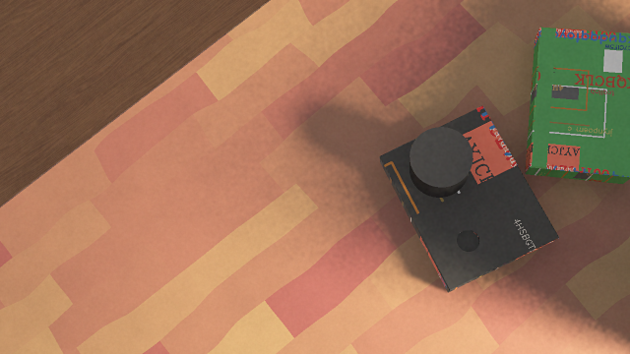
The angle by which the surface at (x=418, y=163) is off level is 0 deg.
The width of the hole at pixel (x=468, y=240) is 13mm.
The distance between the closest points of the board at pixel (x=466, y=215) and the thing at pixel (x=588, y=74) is 5mm.
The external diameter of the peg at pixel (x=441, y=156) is 34mm.
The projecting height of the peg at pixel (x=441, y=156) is 28mm.
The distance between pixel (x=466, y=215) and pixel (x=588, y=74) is 110mm.
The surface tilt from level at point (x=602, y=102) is 0 deg.
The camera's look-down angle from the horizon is 75 deg.
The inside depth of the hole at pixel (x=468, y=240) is 3mm.
